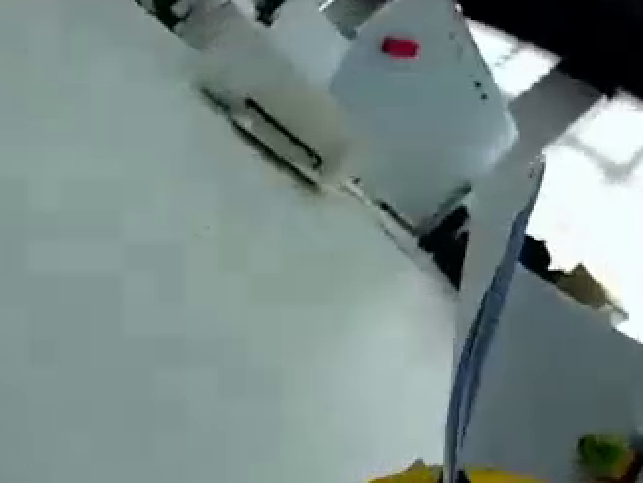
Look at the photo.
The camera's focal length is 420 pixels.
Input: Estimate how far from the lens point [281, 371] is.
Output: It's about 11.2 in away.
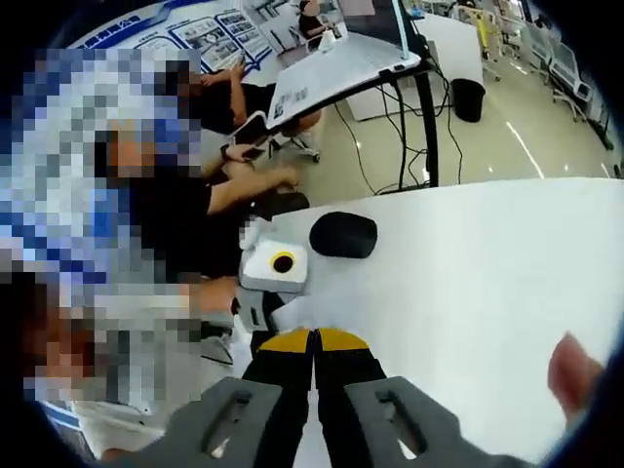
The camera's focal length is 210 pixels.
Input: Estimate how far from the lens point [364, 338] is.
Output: It's about 8.7 in away.
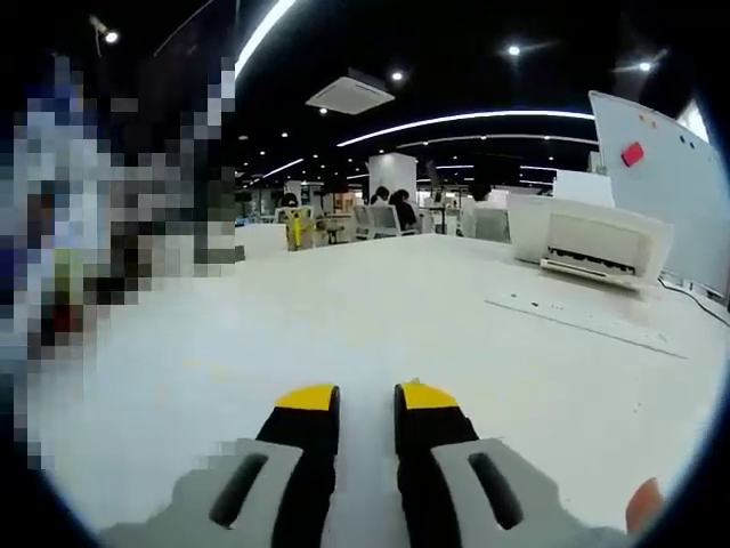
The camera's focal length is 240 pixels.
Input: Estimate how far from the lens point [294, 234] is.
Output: It's about 93.1 in away.
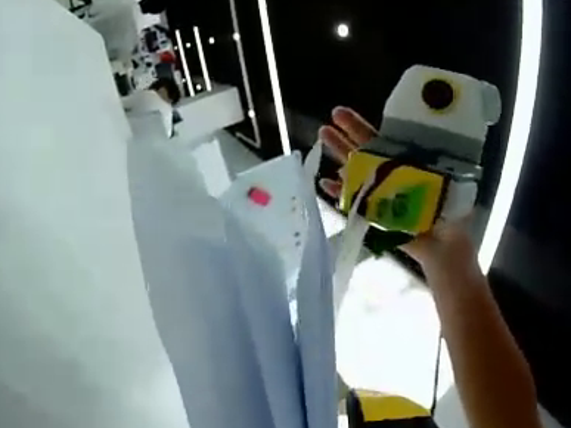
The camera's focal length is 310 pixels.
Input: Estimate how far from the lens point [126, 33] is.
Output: It's about 67.0 in away.
